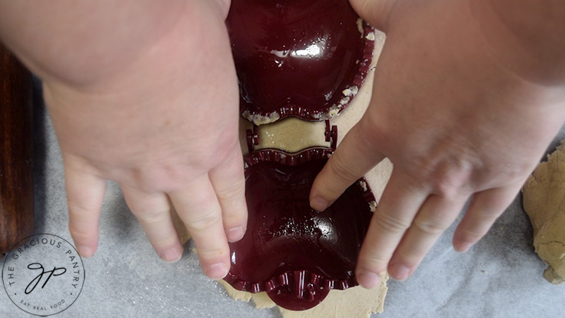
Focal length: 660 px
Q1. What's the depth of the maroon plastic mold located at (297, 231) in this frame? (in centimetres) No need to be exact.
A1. 43

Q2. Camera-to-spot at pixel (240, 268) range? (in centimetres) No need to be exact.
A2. 42

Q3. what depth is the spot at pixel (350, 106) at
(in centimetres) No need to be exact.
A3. 44

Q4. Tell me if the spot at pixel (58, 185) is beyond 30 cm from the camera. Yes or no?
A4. Yes.

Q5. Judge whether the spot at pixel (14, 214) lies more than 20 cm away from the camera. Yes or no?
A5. Yes.

